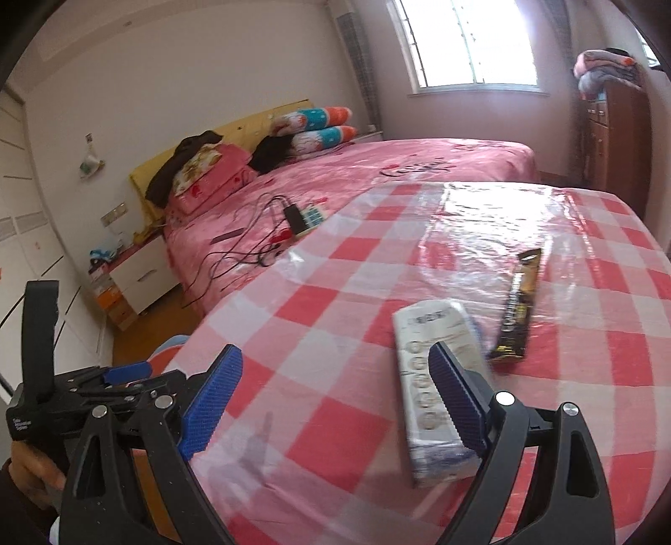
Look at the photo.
Give a pixel on a silvery-white flat packet, and its distance along the optical axis in m.
(x=417, y=379), 0.145 m
What's the z-distance of the spot at pixel (x=214, y=104) from the camera? Answer in m.
~1.790 m.
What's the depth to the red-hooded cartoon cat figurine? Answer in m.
The camera can't see the red-hooded cartoon cat figurine from here.
What is the depth value of the dark gold-printed sachet? Answer in m.
~0.170 m.
Range to the spot at pixel (x=460, y=113)? Answer in m.
~2.040 m.
